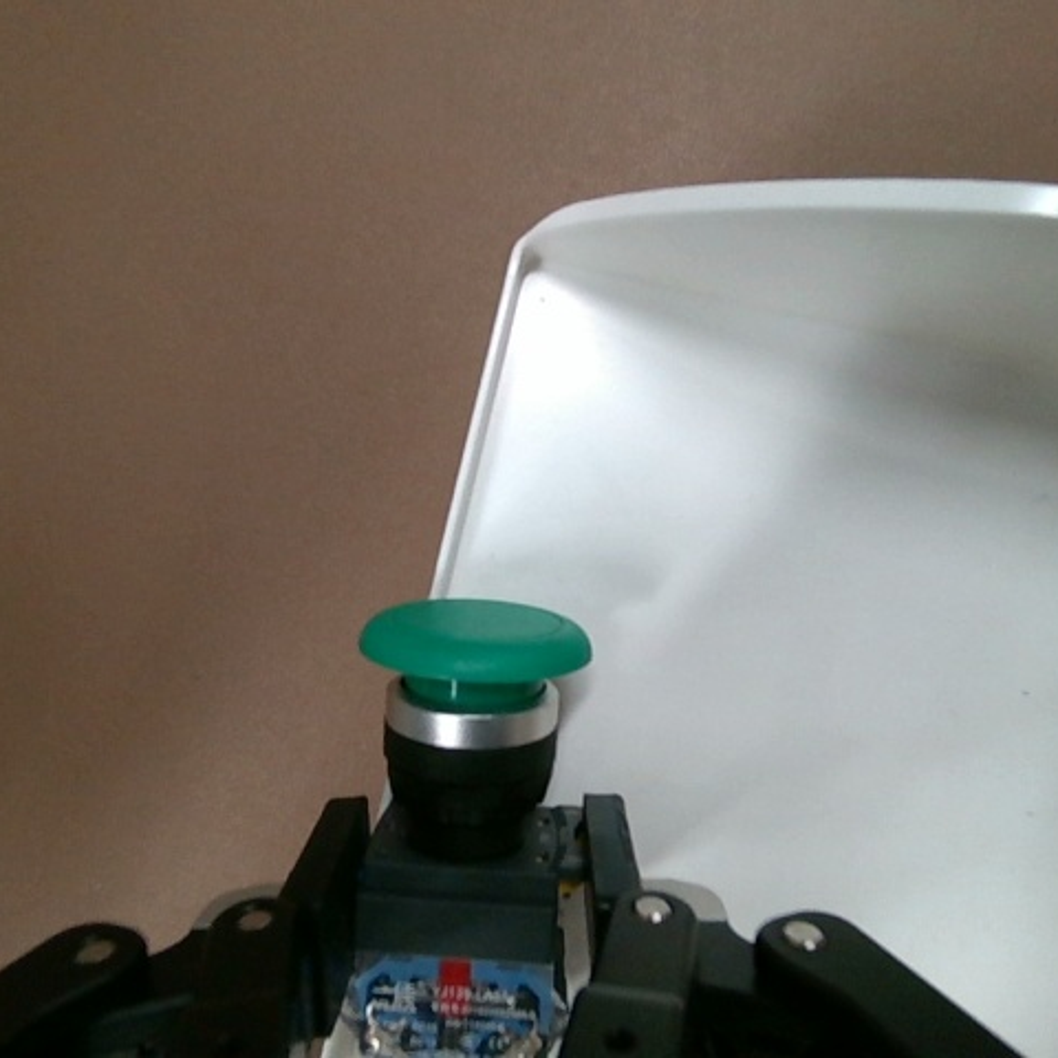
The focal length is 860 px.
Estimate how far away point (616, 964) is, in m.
0.103
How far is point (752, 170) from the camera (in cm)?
25.0
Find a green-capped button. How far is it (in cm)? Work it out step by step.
Position in the image: (468, 655)
Edge pixels: (366, 655), (589, 655)
Apparent size = 589 - 366 = 223 px
Physical size ≈ 3.6 cm
Distance from the camera = focal length × physical size / apparent size = 860 × 3.6 / 223 = 13.9 cm
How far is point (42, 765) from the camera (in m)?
0.260
